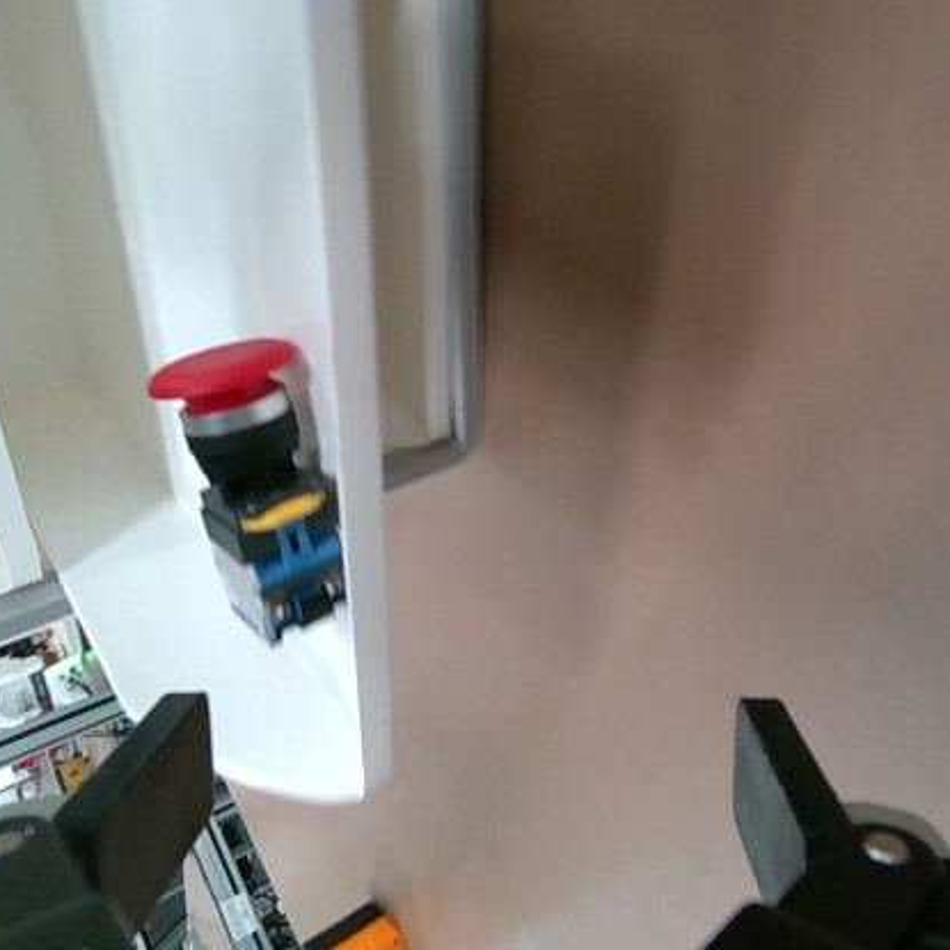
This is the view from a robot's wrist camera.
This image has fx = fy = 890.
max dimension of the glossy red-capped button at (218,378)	4.6 centimeters
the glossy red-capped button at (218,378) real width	2.1 centimeters
